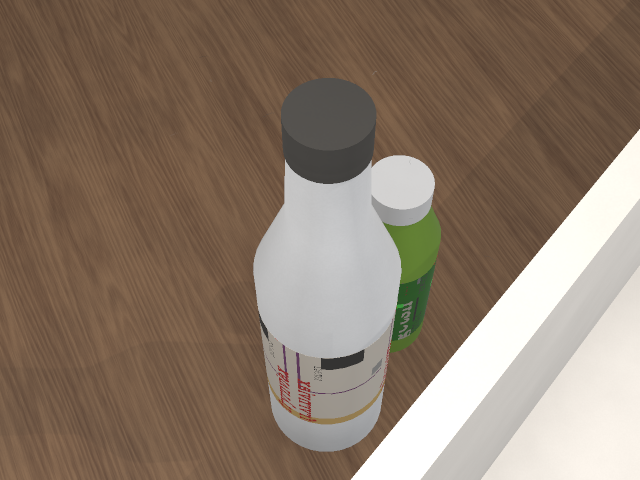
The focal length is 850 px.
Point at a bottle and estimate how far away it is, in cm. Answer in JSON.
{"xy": [327, 272], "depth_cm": 31.0}
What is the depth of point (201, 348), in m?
0.477
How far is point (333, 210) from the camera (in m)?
0.285
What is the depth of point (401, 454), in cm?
21.8
